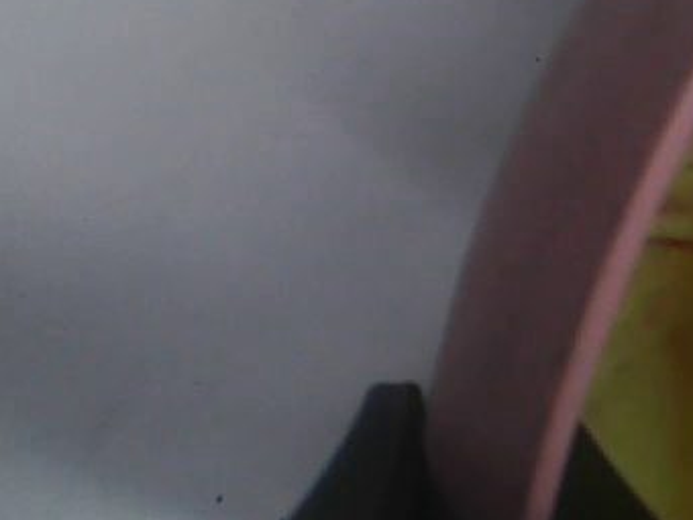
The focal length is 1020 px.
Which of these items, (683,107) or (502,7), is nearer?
(683,107)

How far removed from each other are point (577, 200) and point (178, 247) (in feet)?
0.661

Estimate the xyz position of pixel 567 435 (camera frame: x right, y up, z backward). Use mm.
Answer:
(18, -14, -82)

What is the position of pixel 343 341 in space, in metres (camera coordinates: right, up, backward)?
(-0.001, -0.025, -0.314)

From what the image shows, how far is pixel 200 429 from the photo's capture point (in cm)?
30.3

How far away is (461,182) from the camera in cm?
30.7

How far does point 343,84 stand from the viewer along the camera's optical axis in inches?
10.73

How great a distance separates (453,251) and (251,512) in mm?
102

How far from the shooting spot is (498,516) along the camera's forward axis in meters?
0.087

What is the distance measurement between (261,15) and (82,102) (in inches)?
1.88

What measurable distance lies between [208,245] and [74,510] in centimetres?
8.3

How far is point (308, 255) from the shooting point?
0.293 meters

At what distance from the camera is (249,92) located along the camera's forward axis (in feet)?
0.856

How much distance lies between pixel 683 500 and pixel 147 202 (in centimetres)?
17.2

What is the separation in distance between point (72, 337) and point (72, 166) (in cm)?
4.7

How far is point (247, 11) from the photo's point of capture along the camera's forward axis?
25.1 centimetres

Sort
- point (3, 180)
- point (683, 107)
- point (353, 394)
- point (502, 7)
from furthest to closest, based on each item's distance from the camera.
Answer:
1. point (353, 394)
2. point (502, 7)
3. point (3, 180)
4. point (683, 107)

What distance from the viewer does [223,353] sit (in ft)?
0.966

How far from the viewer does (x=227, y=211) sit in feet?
0.899

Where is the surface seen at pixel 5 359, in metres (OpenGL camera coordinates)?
(-0.083, -0.024, -0.264)

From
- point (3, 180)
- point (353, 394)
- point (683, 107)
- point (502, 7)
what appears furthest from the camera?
point (353, 394)

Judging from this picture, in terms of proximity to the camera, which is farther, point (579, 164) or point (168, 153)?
point (168, 153)

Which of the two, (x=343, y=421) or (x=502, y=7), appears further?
(x=343, y=421)
